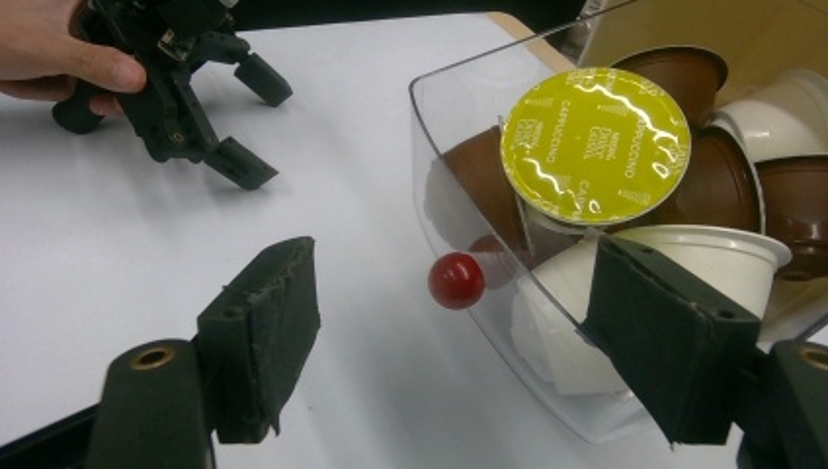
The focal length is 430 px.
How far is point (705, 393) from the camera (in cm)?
6.6
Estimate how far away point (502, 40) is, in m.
0.492
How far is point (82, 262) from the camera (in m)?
0.232
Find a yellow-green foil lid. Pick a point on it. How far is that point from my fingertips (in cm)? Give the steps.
Where the fingertips would meet: at (446, 259), depth ~ 11.2 cm
Yellow-green foil lid: at (596, 131), depth ~ 12.6 cm
Ahead = object depth - fingertip depth = 12.6 - 11.2 = 1.4 cm
Right of the fingertips ~ 4.6 cm
Down from the fingertips ~ -3.7 cm
Total distance = sqrt(ahead**2 + right**2 + down**2) = sqrt(1.4**2 + 4.6**2 + (-3.7)**2) = 6.1 cm
